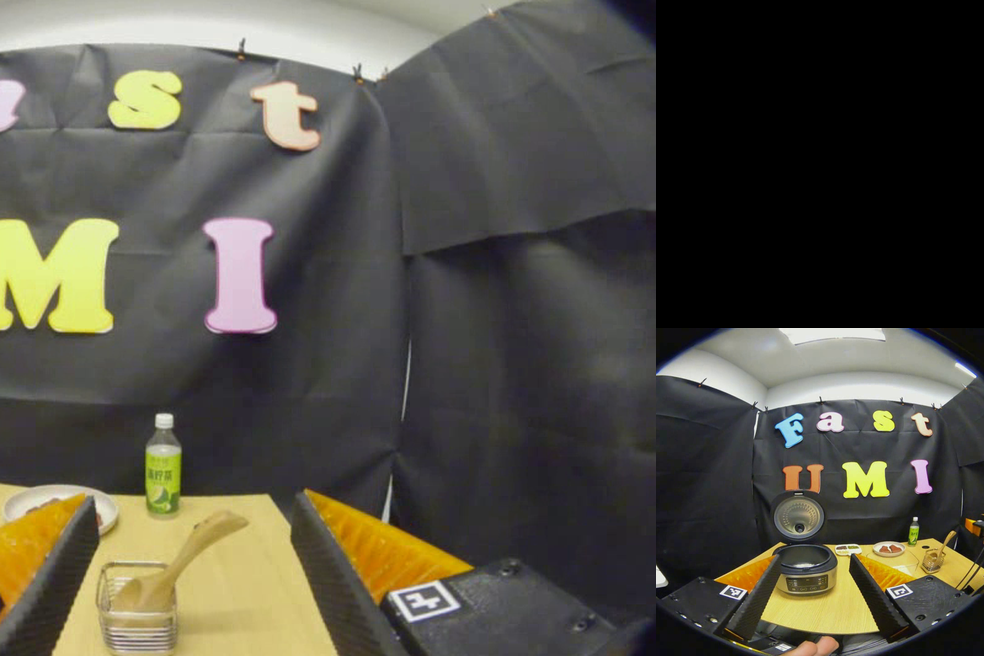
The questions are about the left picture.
[request] Estimate depth: the wooden spoon seen at (185,562). (Unit: cm)
[reply] 29.3
[request] What's the distance to the green bottle seen at (163,480) from the camera position in cm?
[reply] 57.4
[request] Which one is more in the foreground, the chopstick holder seen at (137,627) or the point at (418,481)?
[reply] chopstick holder seen at (137,627)
[request] Distance from the chopstick holder seen at (137,627) to the green bottle seen at (163,480) in cm?
[reply] 36.5
[request] How much distance lies between the point at (317,501) and the wooden spoon seen at (185,562), point to point in cm?
[reply] 25.8
[request] Compute the depth difference, the point at (24,224) minus the point at (317,501). (Unit: cm)
[reply] 56.1
[request] Tell me the distance between the point at (155,191) and the point at (479,360). (Unit: cm)
[reply] 88.5
